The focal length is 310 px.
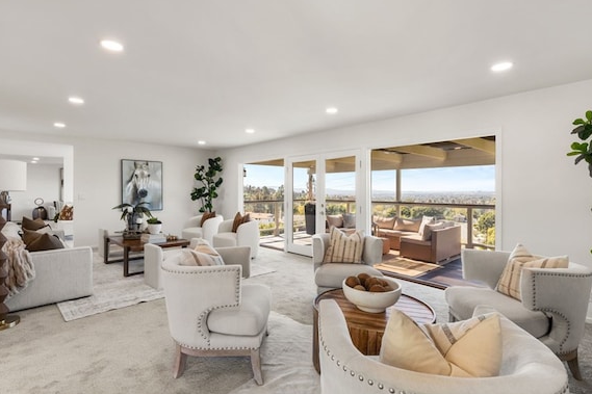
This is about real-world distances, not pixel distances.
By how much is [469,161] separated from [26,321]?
744cm

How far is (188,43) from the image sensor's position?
7.48ft

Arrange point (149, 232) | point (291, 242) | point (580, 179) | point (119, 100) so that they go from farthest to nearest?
point (291, 242) → point (149, 232) → point (119, 100) → point (580, 179)

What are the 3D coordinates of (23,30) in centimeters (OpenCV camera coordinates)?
(-186, -114, 209)

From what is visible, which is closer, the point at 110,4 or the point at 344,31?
the point at 110,4

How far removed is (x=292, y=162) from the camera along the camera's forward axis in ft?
20.2

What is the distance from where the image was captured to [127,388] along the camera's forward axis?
77.0 inches

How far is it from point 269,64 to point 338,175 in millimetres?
2962

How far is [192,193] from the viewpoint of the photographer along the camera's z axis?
7.62 meters

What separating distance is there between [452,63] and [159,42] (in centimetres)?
237

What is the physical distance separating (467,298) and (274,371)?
151 cm

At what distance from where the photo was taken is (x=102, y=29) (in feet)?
6.79

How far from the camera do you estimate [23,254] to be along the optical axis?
307 centimetres

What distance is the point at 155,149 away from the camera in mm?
7123

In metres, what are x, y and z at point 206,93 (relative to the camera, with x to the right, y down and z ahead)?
(-1.00, -1.17, 3.44)

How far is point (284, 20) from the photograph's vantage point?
6.46 ft

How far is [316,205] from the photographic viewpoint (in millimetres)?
5678

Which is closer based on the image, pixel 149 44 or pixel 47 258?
pixel 149 44

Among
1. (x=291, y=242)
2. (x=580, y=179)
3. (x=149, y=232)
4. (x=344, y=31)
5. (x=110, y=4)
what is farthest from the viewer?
(x=291, y=242)

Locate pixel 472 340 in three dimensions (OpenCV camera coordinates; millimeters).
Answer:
(540, 438, 960)

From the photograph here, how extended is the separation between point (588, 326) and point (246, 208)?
20.6 ft

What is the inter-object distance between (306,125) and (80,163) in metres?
4.60

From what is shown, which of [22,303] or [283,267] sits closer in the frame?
[22,303]
